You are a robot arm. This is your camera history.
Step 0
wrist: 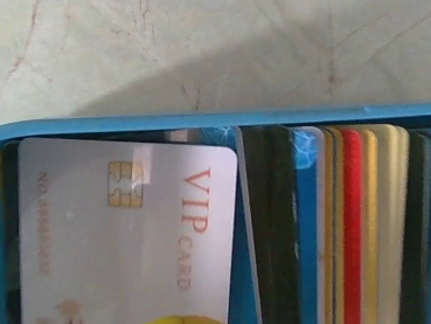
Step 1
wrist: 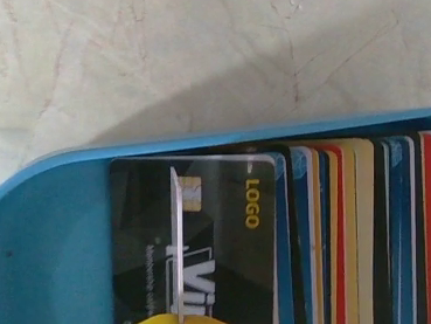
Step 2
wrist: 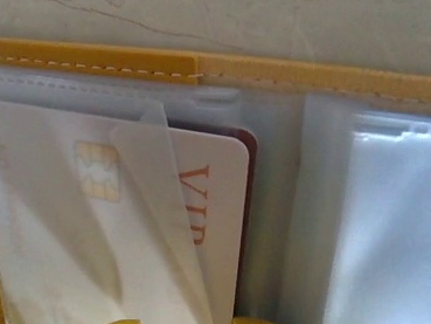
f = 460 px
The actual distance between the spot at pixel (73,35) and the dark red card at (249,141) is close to 4.0cm.
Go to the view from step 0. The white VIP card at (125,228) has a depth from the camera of 11.1cm.
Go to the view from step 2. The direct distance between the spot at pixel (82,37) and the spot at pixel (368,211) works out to 5.9cm.
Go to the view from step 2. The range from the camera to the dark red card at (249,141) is 7.6cm.
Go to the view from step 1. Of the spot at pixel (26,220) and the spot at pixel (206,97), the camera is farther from the spot at pixel (206,97).
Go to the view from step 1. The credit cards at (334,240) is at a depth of 15.1cm.
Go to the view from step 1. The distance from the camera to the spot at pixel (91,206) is 15.3cm.
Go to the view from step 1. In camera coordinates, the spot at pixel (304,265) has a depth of 14.8cm.
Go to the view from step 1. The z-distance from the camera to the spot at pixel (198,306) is 14.0cm.
